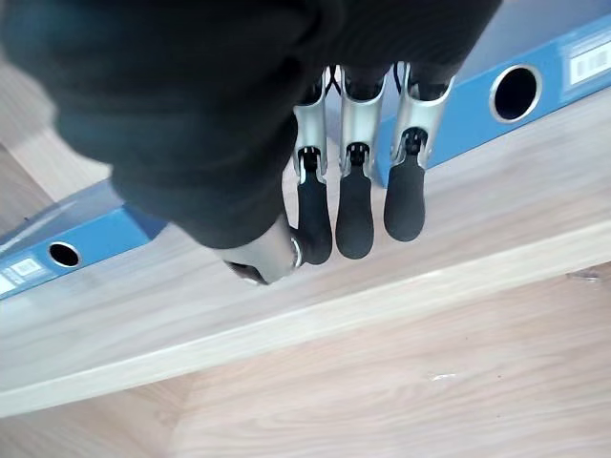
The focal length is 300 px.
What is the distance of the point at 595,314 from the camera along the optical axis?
30.4cm

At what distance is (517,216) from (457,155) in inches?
2.93

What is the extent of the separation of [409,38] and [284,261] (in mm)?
63

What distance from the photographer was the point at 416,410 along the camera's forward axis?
0.32 m

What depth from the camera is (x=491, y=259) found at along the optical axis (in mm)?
118

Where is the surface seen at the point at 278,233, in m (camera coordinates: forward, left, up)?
(0.083, 0.004, 0.003)

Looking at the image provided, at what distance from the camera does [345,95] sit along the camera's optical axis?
12.2 cm

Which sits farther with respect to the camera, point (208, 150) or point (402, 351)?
point (402, 351)

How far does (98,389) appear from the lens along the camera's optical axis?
164 mm

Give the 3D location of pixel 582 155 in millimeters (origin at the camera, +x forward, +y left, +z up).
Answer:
(139, -135, 41)

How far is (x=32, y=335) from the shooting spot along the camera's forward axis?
0.732ft

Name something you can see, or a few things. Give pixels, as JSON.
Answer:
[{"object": "wooden shelf", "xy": [287, 325]}, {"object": "blue folder", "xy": [535, 80]}, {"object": "cabinet shelf", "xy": [458, 239]}]

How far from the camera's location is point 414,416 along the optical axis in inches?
12.53

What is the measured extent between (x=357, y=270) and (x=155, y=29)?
4.51 inches

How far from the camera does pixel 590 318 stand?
0.30 metres

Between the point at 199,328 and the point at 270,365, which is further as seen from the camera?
the point at 270,365

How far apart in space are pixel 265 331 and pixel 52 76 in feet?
0.38

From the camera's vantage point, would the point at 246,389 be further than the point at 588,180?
Yes
